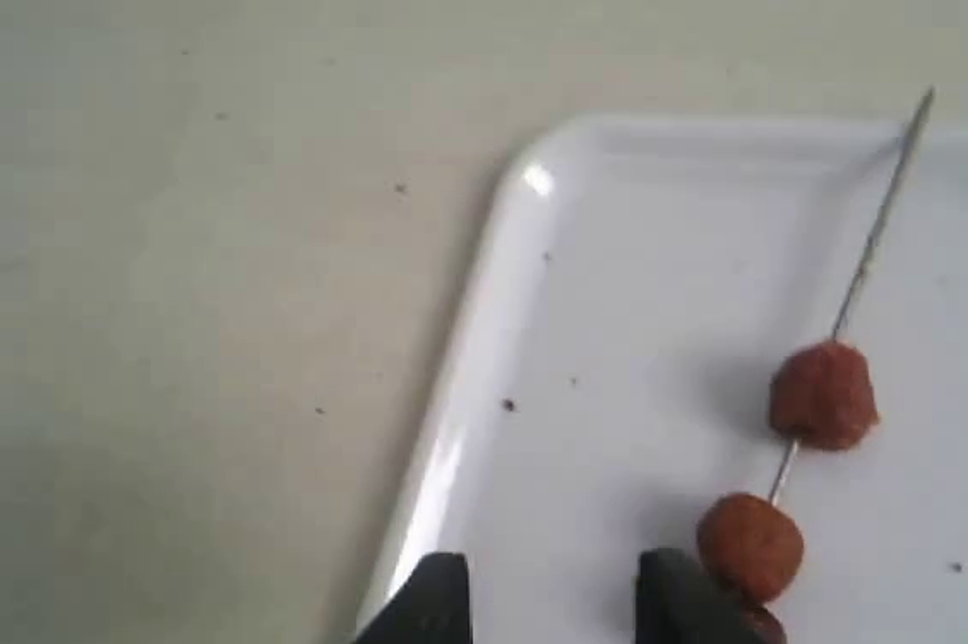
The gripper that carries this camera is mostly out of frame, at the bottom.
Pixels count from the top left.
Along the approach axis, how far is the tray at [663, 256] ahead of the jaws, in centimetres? 14.5
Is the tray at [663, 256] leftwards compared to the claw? no
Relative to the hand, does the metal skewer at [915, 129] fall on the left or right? right
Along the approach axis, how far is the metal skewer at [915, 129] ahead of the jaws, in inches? 5.5
